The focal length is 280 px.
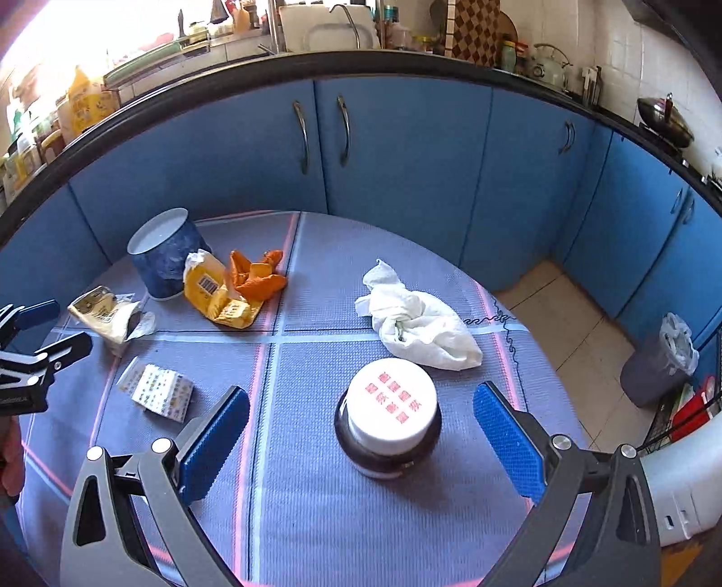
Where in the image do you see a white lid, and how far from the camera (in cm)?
(390, 416), 8.1 cm

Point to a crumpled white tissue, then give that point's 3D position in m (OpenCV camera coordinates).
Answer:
(415, 321), at (0.032, 0.008, 0.159)

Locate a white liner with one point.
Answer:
(682, 347)

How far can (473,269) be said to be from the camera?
810 mm

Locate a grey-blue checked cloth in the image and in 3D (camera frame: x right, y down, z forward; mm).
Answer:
(316, 497), at (-23, 98, 118)

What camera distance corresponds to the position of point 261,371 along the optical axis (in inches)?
6.57

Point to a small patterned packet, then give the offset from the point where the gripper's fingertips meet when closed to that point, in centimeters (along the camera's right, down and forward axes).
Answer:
(160, 391), offset (-12.9, 1.7, 0.8)

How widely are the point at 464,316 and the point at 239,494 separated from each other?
0.184 metres

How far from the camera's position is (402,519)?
10.9 centimetres

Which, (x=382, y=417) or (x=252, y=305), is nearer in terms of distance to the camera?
(x=382, y=417)

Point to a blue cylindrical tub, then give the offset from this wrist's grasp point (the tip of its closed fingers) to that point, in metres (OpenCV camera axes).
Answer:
[164,253], offset (-0.167, -0.082, 0.060)

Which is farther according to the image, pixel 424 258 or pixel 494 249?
pixel 494 249

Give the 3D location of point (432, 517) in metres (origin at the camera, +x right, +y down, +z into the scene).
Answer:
(0.036, 0.107, 0.108)

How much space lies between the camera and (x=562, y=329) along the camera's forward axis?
88.1 centimetres

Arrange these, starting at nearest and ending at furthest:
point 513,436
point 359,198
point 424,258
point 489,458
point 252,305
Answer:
point 513,436
point 489,458
point 252,305
point 424,258
point 359,198

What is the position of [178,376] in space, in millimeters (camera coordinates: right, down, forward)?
(-114, 43, 143)

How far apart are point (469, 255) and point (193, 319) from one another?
0.726 meters

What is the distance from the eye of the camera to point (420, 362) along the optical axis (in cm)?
15.8

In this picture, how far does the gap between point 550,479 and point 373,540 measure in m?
0.098

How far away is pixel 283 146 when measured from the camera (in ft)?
1.086

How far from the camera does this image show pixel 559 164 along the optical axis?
61.4 cm

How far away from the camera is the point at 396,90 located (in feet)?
1.091

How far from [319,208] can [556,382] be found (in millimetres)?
411
